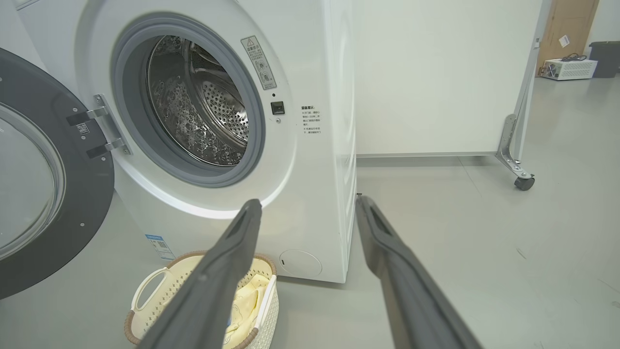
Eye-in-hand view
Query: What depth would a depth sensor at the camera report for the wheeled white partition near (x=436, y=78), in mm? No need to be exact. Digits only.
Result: 886
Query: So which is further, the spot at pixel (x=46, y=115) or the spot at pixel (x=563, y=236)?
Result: spot at pixel (x=563, y=236)
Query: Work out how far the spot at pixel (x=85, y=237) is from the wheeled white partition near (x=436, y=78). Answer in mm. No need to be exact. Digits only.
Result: 1141
